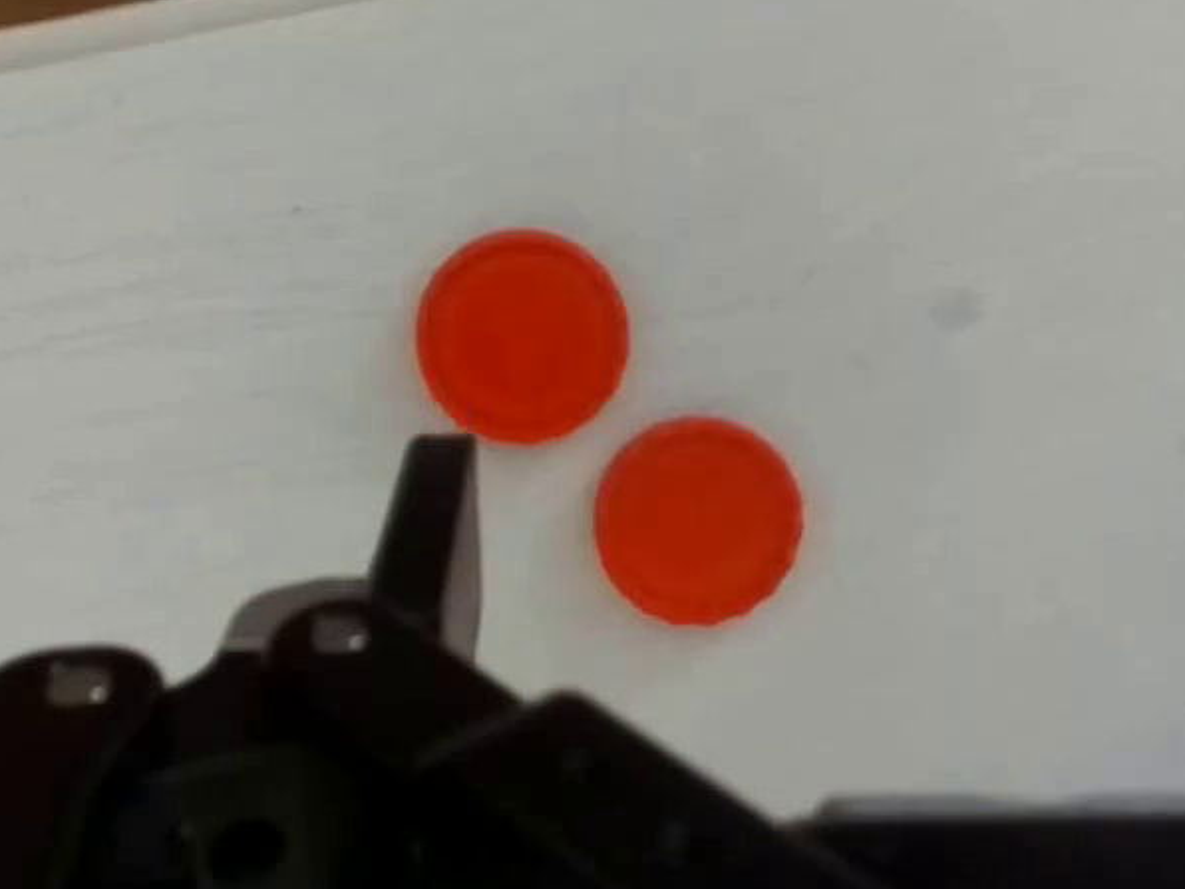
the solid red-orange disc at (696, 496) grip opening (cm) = 3.1
